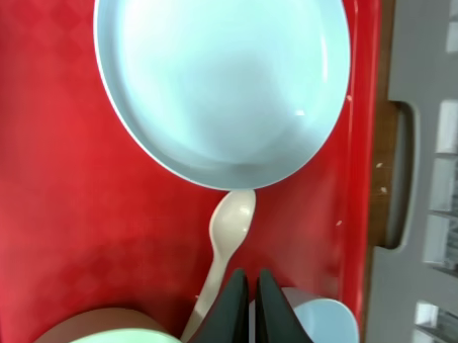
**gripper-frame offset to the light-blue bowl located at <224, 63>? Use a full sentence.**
Using the gripper's own axes, the move from the fingertips to the light-blue bowl located at <224, 63> is 2.1 cm to the left, 3.8 cm up and 16.7 cm forward.

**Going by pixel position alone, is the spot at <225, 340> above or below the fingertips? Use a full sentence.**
The spot at <225, 340> appears below the fingertips in the photo.

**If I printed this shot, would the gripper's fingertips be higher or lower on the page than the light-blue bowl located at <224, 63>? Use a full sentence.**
The gripper's fingertips are lower in the shot.

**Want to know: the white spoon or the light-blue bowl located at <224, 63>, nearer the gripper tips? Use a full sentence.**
Weighing the white spoon against the light-blue bowl located at <224, 63>, the one closer to the hand is the white spoon.

